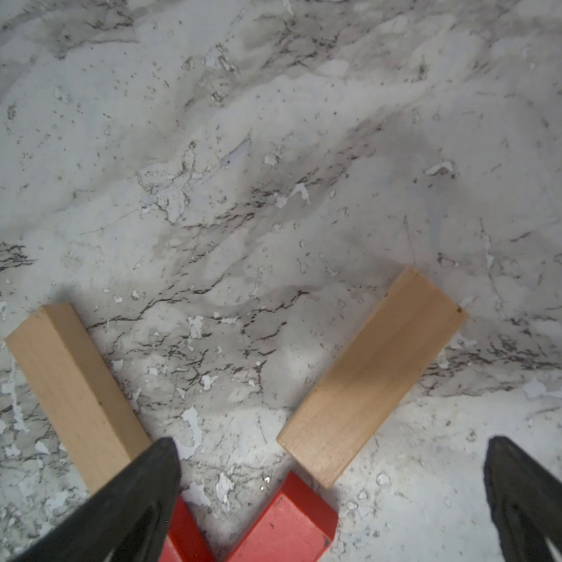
1. what's the forward distance to the red block seen at [291, 533] from the fingertips along the gripper's axis
[metres] Use a full sentence.
For the fingertips to be even with the red block seen at [291, 533], the arm must advance 0.012 m.
2. What vertical correction in the tool frame aligns the tool tip with the red block seen at [291, 533]? [metres] Use a full sentence.
In the wrist view, the vertical jog that puts the tool tip in line with the red block seen at [291, 533] is 0.062 m down.
3. Sideways move to line up with the red block seen at [291, 533], please. [metres] Use a full sentence.
Measured sideways from the fingers, the position of the red block seen at [291, 533] is 0.014 m left.
